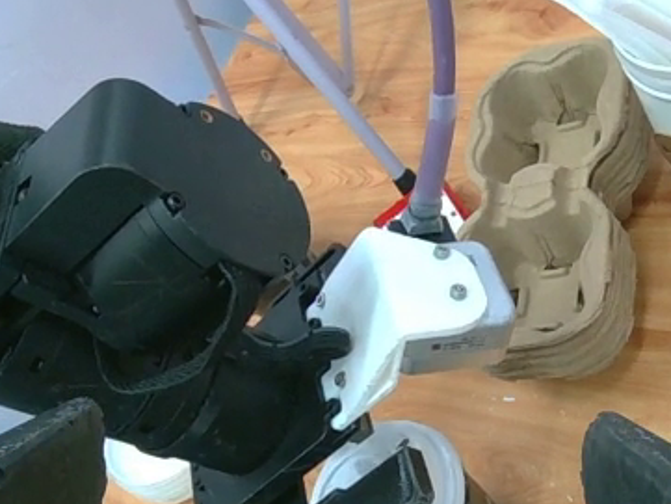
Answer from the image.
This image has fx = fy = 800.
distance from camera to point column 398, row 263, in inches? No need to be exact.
11
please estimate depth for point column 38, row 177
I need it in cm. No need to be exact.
21
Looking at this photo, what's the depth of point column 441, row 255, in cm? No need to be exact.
27
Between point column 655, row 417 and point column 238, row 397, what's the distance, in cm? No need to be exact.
27
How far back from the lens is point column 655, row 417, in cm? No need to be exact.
44
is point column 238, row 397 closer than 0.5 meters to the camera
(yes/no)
Yes.
